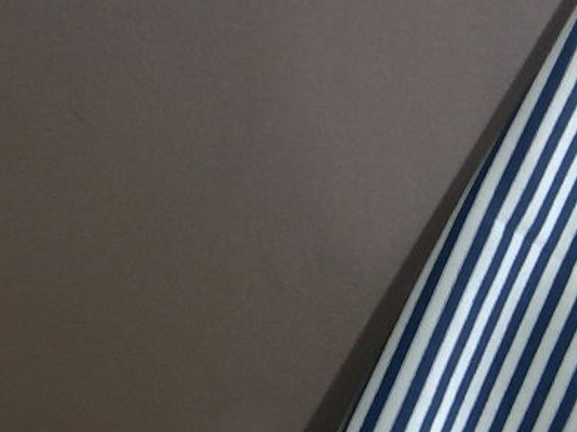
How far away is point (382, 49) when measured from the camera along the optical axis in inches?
6.84

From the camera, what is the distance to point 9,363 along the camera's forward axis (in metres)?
0.168

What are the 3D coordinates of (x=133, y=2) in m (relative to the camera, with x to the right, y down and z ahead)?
(-0.039, -0.054, 0.173)

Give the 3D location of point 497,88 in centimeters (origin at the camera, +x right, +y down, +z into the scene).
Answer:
(5.3, -3.2, 17.4)

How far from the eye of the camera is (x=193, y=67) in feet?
0.566

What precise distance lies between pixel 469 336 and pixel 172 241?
7.6 cm

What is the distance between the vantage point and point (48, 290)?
0.169 metres

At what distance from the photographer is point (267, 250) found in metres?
0.171

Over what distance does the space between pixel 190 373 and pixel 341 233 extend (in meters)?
0.051

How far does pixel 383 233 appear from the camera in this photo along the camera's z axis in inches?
6.75

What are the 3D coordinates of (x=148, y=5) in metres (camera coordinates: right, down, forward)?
(-0.035, -0.053, 0.173)

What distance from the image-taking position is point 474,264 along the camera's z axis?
0.552 ft

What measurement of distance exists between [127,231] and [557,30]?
120 millimetres

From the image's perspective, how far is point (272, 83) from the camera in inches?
6.80

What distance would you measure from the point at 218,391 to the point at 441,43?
0.103m

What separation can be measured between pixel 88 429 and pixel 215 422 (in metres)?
0.031

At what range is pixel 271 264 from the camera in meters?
0.171
